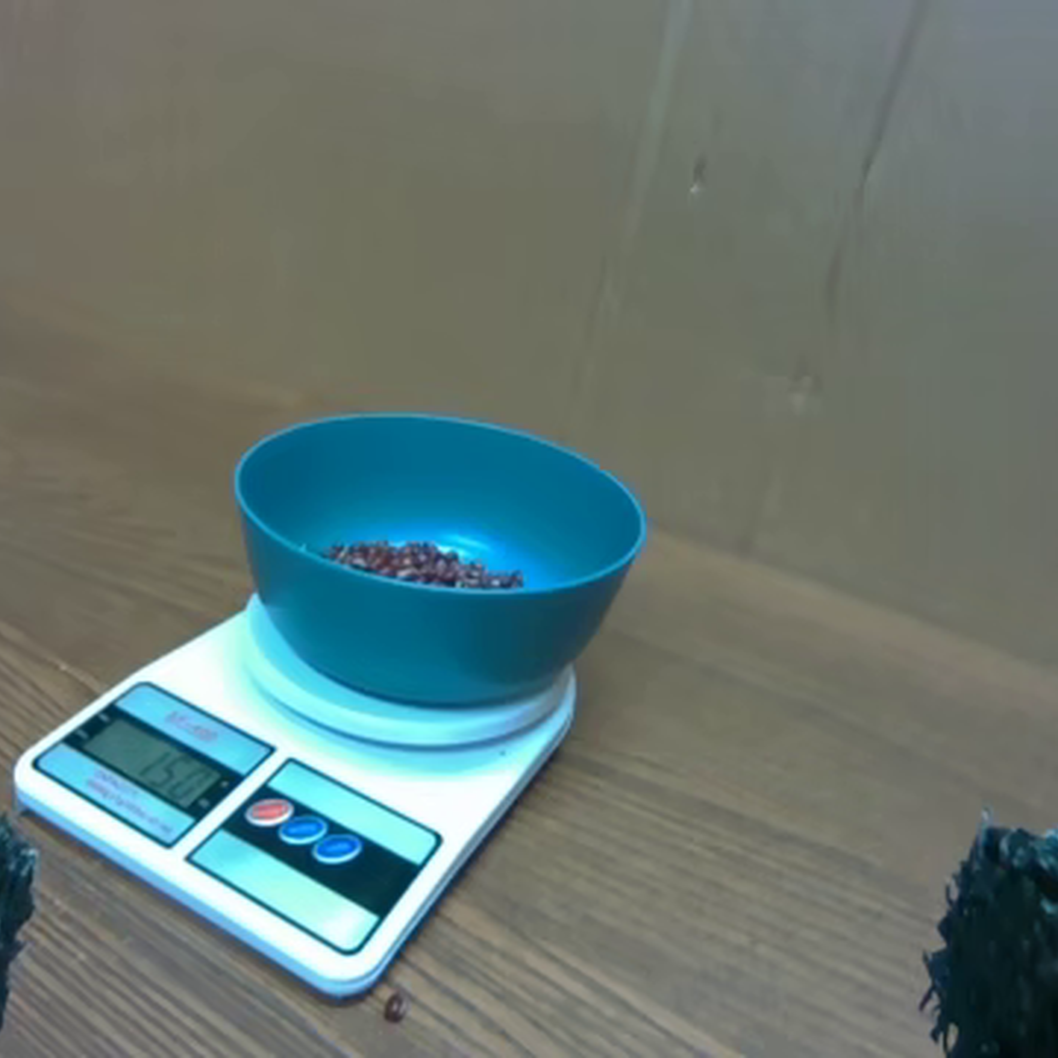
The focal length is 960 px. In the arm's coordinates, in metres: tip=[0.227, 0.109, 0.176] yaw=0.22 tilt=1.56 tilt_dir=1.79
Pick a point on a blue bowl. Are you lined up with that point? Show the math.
Blue bowl: pixel (360, 480)
Spot straight below the gripper: below the picture
Offset right in the picture ≈ -0.050 m
Offset up in the picture ≈ 0.350 m
Picture right, in the arm's axes = (cos(yaw), sin(yaw)) = (cos(0.22), sin(0.22)) = (0.976, 0.218)
Picture up, in the arm's axes = (-sin(yaw), cos(yaw)) = (-0.218, 0.976)
Move = offset right · picture right + offset up · picture up = -0.050 · (0.976, 0.218) + 0.350 · (-0.218, 0.976) = (-0.125, 0.331) m
Target = tip + move = (0.227, 0.109) + (-0.125, 0.331) = (0.102, 0.440) m
Length of the move = √((-0.125)² + 0.331²) = 0.354 m
Lined up (within 0.02 m)? 0.354 ≥ 0.02, so no
